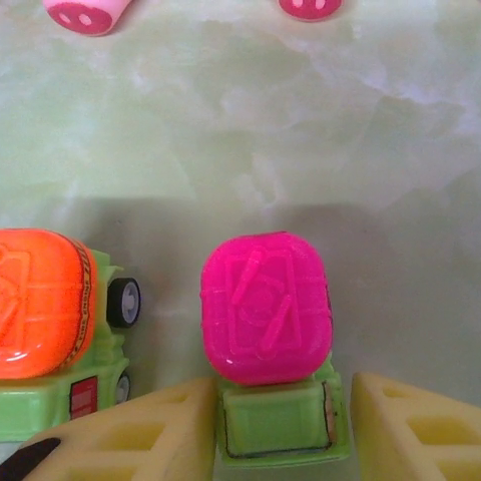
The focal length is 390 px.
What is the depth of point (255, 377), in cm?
7.3
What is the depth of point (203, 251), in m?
0.109
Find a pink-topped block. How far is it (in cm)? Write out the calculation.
Position in the image: (268, 331)
Edges: (257, 235), (273, 383)
Size in pixels = sqrt((273 - 257)^2 + (383 - 235)^2) = 149 px
Physical size ≈ 2.8 cm
Distance from the camera = focal length * physical size / size in pixels = 390 * 2.8 / 149 = 7.3 cm
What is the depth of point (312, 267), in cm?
7.5
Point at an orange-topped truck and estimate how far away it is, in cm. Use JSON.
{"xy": [42, 301], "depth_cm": 7.3}
